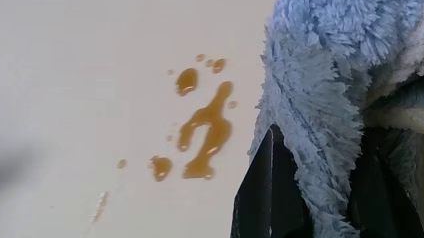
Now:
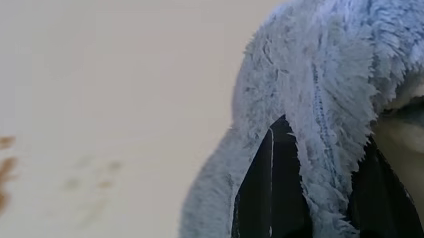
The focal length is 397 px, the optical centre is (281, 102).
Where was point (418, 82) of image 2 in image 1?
moved
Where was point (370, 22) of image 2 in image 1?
moved
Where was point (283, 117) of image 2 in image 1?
moved
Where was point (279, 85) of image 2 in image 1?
moved
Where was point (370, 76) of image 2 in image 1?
moved
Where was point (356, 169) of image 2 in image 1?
on the gripper
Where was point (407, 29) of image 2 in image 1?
moved
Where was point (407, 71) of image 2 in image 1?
moved
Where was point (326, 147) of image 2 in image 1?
moved
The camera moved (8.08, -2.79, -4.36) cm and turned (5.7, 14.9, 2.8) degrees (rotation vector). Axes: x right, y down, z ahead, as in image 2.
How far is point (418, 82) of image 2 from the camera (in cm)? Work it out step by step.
Match in image 1: it moved, so can't triangulate
Depth: about 11.9 cm
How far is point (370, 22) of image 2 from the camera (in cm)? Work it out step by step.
Match in image 1: it moved, so can't triangulate
Depth: about 10.3 cm
